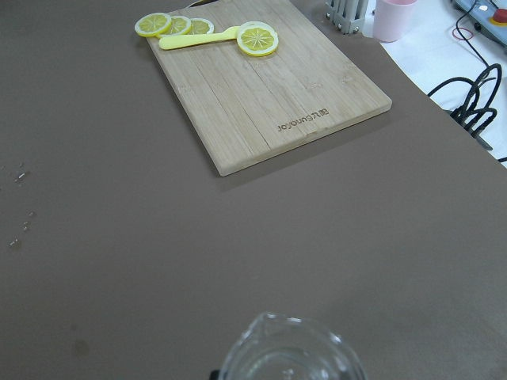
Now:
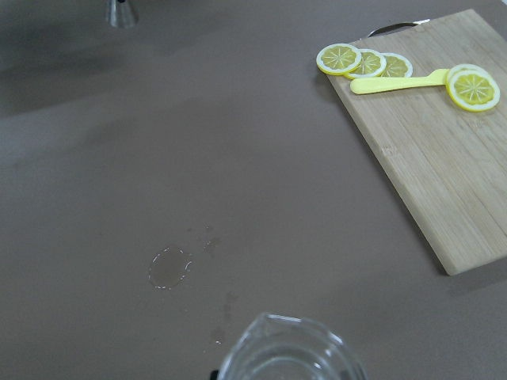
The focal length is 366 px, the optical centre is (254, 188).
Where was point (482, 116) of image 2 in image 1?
[263, 59]
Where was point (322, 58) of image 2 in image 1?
[140, 24]
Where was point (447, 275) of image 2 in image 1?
[220, 176]
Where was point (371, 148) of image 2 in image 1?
[174, 90]
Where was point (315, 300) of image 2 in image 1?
[107, 207]
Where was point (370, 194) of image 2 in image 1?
[168, 125]
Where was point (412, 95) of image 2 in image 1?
[210, 48]
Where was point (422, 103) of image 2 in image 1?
[218, 53]
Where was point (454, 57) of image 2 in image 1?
[250, 19]
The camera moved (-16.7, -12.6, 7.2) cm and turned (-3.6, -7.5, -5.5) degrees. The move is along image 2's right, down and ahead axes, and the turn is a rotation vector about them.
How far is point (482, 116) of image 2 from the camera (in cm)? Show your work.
In image 1: (263, 59)
Lens distortion: small
Without the rotation = (263, 59) rotated by (3.6, 7.5, 5.5) degrees = (326, 34)
Shift in x = 326 - 482 = -156 px
Pixels from centre = 326 - 254 = 72 px
Depth = (focal length × move right - pixels from centre × move ahead) / shift = (366 × (-16.7) - 72 × 7.2) / (-156) = (-6112.2 - 518.4) / (-156) = -6630.6 / (-156) = 42.5 cm
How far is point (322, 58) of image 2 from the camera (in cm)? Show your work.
In image 1: (140, 24)
Lens distortion: small
Without the rotation = (140, 24) rotated by (3.6, 7.5, 5.5) degrees = (205, -7)
Shift in x = 205 - 322 = -117 px
Pixels from centre = 205 - 254 = -49 px
Depth = (focal length × move right - pixels from centre × move ahead) / shift = (366 × (-16.7) - (-49) × 7.2) / (-117) = (-6112.2 - (-352.8)) / (-117) = -5759.4 / (-117) = 49.2 cm
